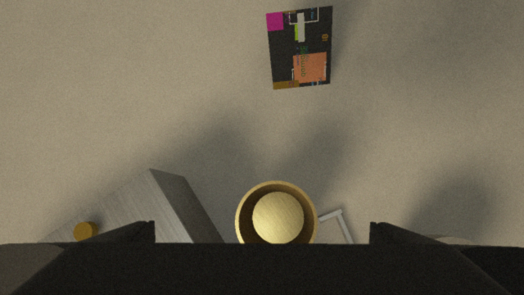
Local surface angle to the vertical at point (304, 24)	37 degrees
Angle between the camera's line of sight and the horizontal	80 degrees
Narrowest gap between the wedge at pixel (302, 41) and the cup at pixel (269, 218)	0.080 metres
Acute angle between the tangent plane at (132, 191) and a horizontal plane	0 degrees
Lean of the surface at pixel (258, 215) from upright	89 degrees
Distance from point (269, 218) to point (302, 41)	0.131 metres
